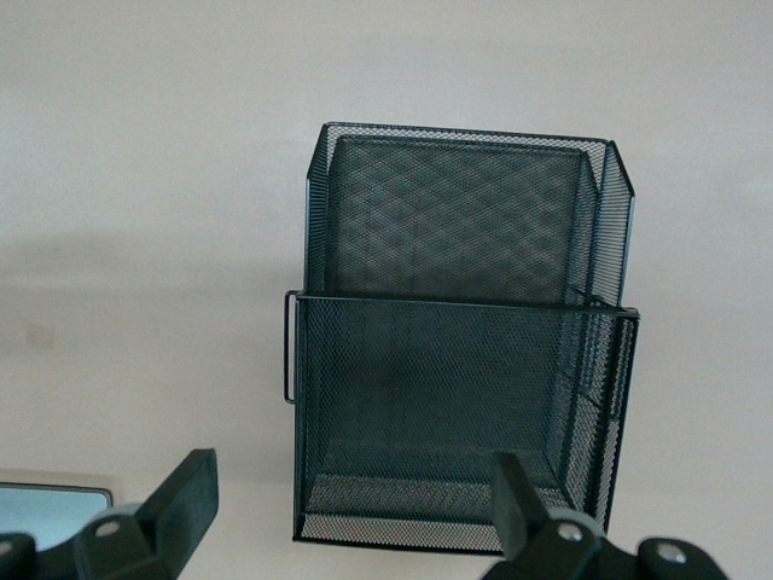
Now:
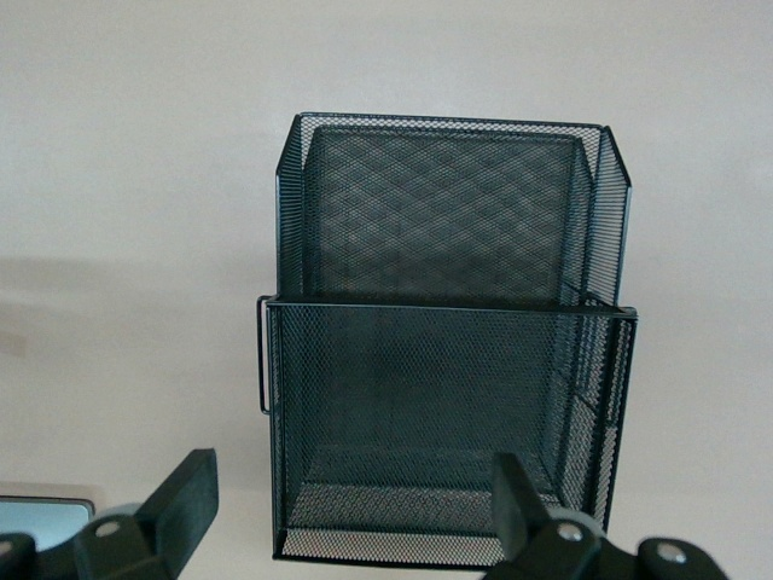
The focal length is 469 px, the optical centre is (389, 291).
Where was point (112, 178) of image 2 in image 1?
[144, 180]
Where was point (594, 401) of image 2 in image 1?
[598, 397]
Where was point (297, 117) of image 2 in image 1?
[324, 126]
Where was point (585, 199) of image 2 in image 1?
[590, 209]
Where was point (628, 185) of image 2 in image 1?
[632, 195]
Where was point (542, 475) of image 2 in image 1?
[546, 470]
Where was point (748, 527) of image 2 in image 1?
[743, 527]
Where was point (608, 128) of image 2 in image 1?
[612, 142]
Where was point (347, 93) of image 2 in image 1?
[368, 105]
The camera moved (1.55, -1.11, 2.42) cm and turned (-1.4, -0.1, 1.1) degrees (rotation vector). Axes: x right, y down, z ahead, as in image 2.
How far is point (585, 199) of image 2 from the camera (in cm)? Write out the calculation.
Match in image 1: (590, 209)
Lens distortion: small
With the camera's turn undone = (590, 209) rotated by (1.4, 0.1, -1.1) degrees = (590, 193)
Parallax in y = 193 - 199 = -6 px, too small to triangulate
Estimated depth ≈ 39.4 cm
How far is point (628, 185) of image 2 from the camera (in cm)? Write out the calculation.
Match in image 1: (632, 195)
Lens distortion: small
With the camera's turn undone = (632, 195) rotated by (1.4, 0.1, -1.1) degrees = (632, 178)
Parallax in y = 178 - 185 = -7 px, too small to triangulate
Estimated depth ≈ 31.6 cm
